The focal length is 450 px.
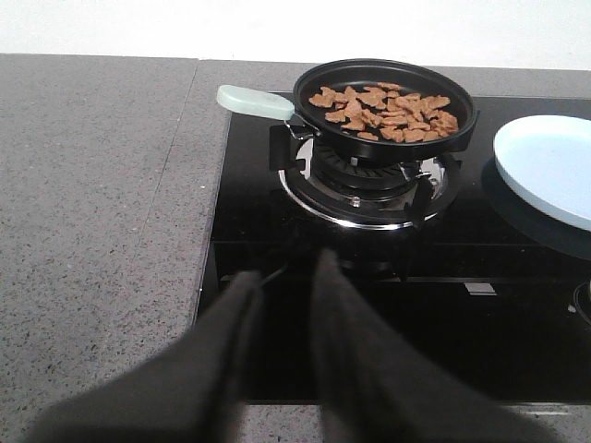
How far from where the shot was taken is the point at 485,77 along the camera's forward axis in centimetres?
65.6

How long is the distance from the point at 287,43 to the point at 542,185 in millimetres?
396

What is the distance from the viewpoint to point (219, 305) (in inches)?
4.04

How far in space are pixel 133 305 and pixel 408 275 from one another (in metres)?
0.22

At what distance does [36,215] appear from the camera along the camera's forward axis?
0.41 metres

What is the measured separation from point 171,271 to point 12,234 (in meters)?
0.15

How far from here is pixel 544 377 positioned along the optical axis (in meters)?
0.31

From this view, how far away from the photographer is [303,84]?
43.9cm

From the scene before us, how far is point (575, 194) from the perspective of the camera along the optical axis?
0.44 meters

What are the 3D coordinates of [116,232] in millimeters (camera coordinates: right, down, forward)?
(-158, 27, 401)

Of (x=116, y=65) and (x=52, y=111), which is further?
(x=116, y=65)

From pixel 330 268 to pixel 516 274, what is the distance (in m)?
0.30

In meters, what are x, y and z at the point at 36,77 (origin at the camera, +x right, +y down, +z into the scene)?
(-0.350, -0.167, 0.615)

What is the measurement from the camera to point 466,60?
0.69 meters

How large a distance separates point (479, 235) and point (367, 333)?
1.153 feet

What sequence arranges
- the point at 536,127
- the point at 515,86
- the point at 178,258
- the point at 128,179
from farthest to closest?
the point at 515,86 > the point at 536,127 > the point at 128,179 > the point at 178,258

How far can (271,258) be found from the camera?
1.242ft

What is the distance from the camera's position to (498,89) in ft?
2.07

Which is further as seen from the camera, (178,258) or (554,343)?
(178,258)

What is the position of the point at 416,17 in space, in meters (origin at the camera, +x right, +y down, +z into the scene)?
(0.169, -0.259, 0.641)

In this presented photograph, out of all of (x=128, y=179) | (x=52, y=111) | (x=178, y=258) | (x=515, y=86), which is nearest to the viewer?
(x=178, y=258)

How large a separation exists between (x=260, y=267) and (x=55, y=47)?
0.51 metres
